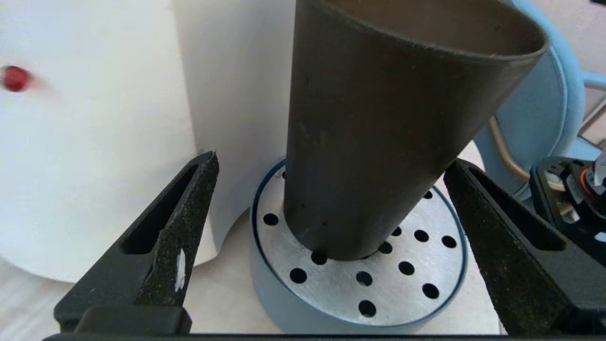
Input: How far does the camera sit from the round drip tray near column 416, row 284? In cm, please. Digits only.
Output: 16.5
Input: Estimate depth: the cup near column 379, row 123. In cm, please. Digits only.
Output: 9.5
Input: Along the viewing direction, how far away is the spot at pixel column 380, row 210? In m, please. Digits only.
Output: 0.132
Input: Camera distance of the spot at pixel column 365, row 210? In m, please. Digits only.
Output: 0.132
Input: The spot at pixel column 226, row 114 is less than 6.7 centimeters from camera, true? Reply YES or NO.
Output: NO
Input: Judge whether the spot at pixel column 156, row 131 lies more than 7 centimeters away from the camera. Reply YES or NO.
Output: YES
